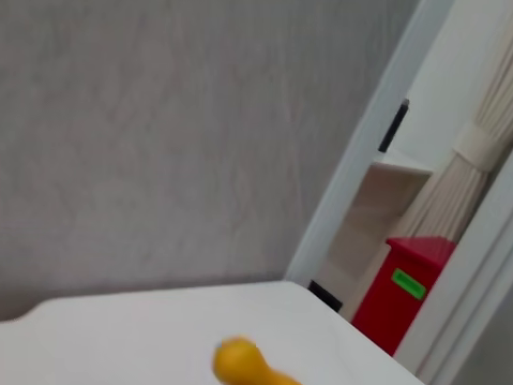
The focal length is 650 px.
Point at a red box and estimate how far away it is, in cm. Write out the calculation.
Location: (404, 291)
Edge pixels: (377, 274), (424, 300)
Size in pixels = √((424 - 377)² + (300 - 274)²) = 54 px
Physical size ≈ 12.6 cm
Depth = focal length · physical size / size in pixels = 650 · 12.6 / 54 = 151.7 cm
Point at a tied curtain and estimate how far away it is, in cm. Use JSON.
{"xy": [504, 98], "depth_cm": 178.7}
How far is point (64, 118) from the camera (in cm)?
49.5
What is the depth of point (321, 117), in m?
0.704
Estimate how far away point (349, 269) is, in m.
2.111
